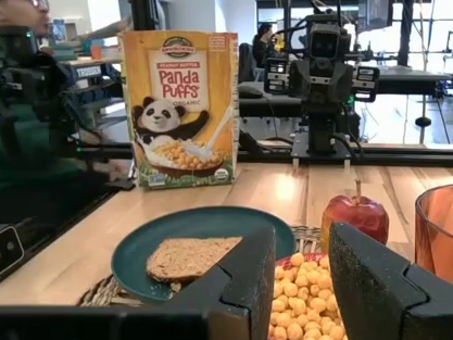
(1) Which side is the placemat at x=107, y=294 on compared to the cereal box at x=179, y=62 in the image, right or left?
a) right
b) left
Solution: b) left
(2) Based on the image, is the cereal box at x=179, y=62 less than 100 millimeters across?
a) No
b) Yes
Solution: a) No
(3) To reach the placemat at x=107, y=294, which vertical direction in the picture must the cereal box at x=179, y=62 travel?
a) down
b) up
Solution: a) down
